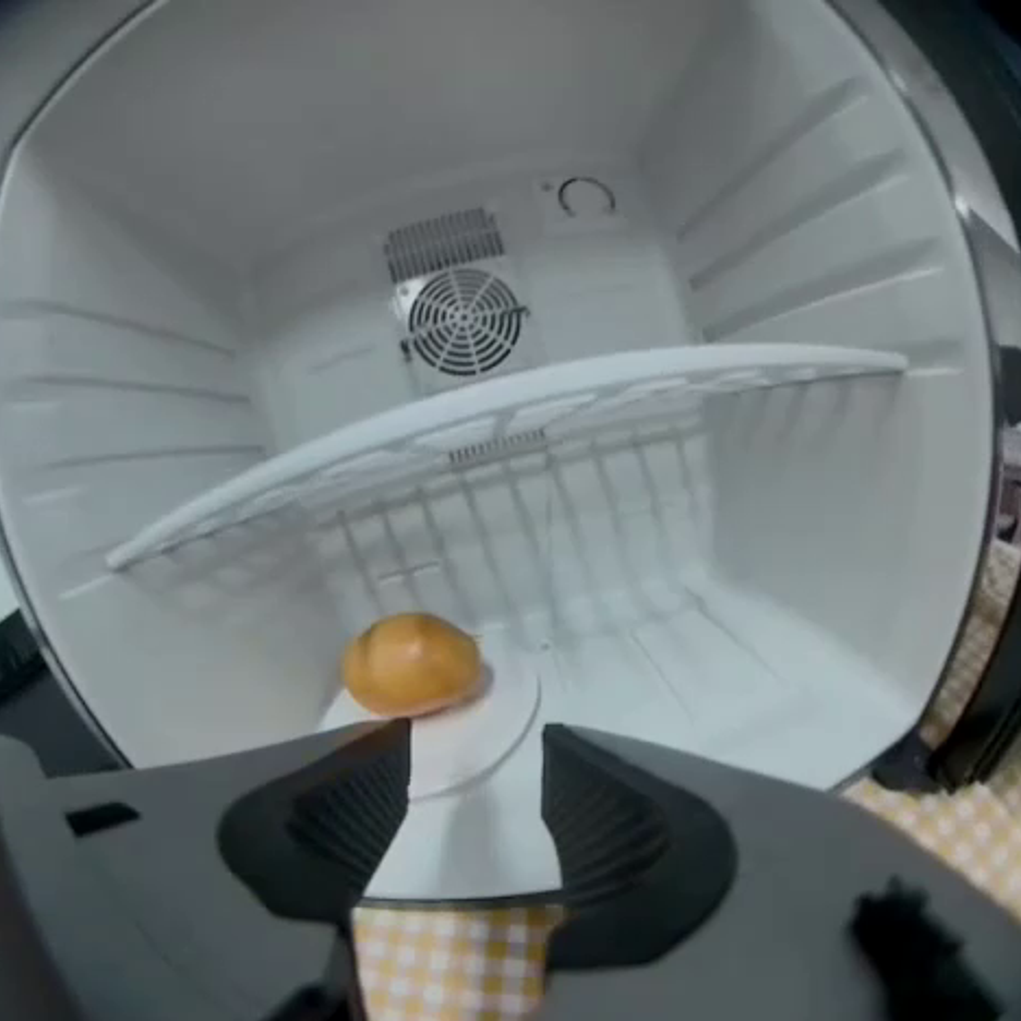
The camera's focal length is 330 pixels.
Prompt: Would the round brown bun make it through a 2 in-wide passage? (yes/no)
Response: No.

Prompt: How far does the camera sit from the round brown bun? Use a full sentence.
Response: The camera depth at the round brown bun is 7.1 in.

